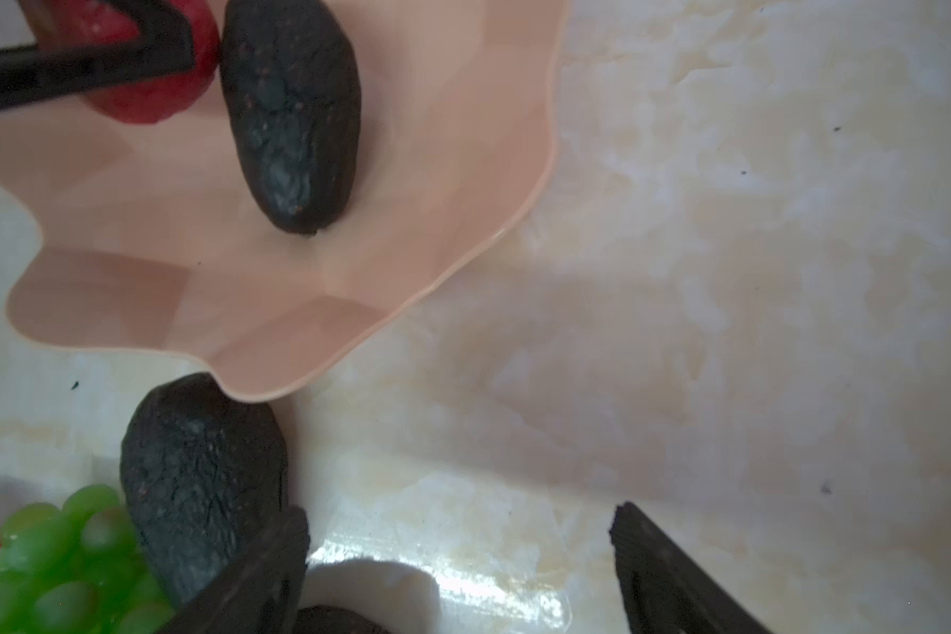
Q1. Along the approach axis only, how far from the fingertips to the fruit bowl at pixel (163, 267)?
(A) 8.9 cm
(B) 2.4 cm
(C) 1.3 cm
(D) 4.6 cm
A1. A

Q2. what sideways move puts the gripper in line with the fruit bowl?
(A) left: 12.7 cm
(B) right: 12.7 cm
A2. A

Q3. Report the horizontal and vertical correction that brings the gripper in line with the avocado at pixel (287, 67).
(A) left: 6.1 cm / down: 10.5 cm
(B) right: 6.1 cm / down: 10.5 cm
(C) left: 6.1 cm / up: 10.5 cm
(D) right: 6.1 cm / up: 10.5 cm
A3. C

